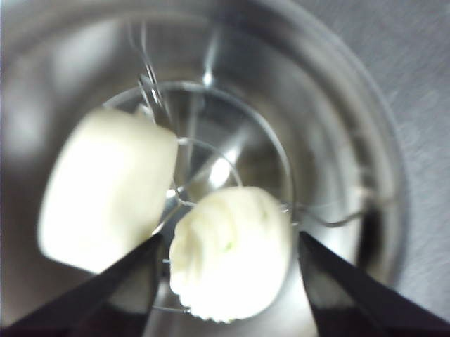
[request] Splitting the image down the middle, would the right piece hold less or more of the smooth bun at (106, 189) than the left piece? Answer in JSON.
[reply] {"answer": "less"}
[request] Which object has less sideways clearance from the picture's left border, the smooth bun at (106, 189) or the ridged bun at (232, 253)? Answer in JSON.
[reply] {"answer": "the smooth bun"}
